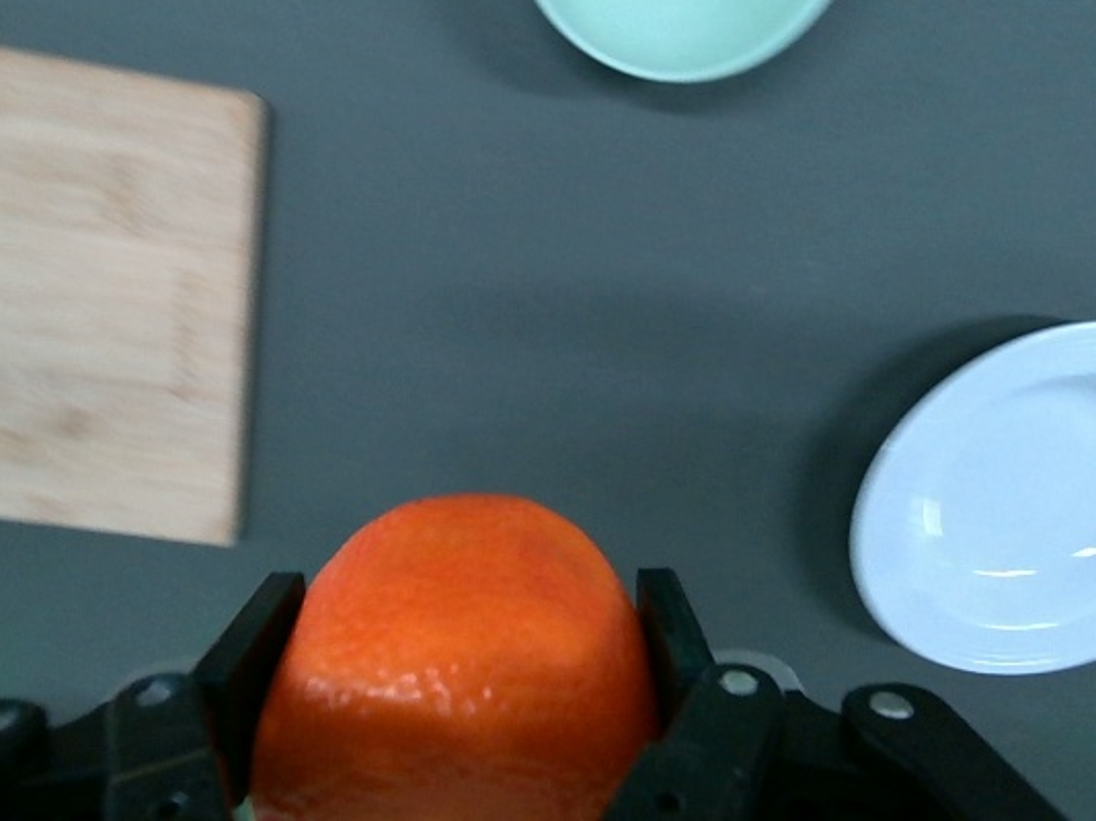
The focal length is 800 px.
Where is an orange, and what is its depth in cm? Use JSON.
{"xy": [464, 672], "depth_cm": 10.8}
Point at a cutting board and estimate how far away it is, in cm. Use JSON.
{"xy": [58, 210], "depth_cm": 36.3}
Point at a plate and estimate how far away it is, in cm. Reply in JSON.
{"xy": [1012, 528], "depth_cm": 44.6}
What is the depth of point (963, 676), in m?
0.498
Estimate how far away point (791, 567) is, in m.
0.464
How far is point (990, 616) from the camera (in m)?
0.456
